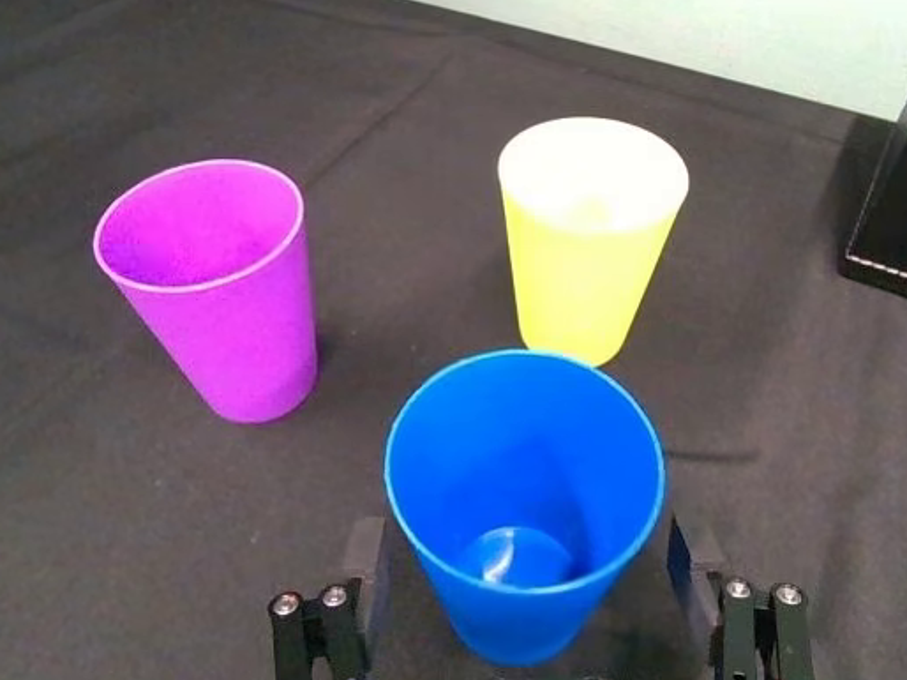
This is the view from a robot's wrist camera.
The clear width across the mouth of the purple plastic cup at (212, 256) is 6 centimetres.
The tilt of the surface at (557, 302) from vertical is 9 deg.
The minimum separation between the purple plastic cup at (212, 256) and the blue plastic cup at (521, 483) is 7 centimetres.
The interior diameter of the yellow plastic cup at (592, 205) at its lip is 6 centimetres.
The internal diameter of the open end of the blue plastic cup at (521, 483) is 6 centimetres.
